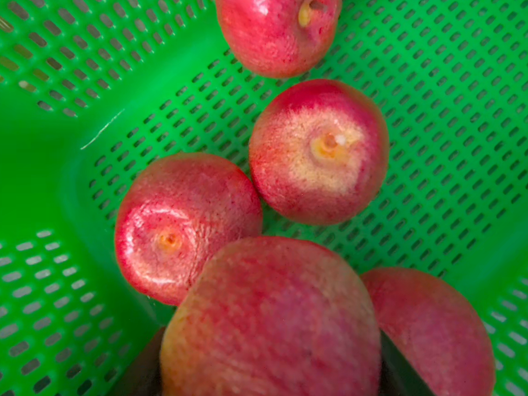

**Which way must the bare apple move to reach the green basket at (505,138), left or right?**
right

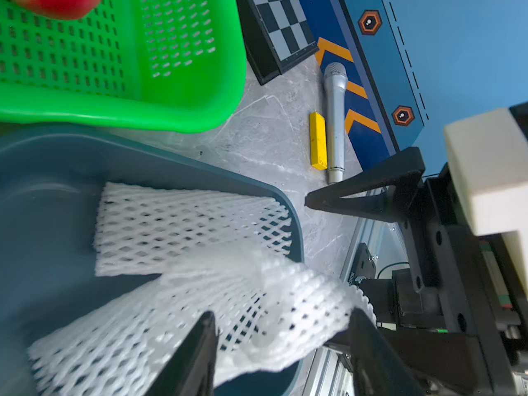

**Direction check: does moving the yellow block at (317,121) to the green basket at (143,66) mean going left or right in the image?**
left

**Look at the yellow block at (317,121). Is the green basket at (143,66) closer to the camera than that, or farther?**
closer

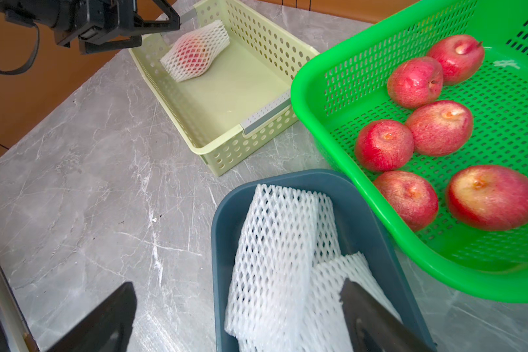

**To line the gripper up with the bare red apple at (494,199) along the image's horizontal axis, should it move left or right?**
right

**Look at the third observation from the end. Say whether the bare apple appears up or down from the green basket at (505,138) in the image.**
down

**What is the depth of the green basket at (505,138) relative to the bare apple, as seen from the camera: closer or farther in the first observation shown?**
farther

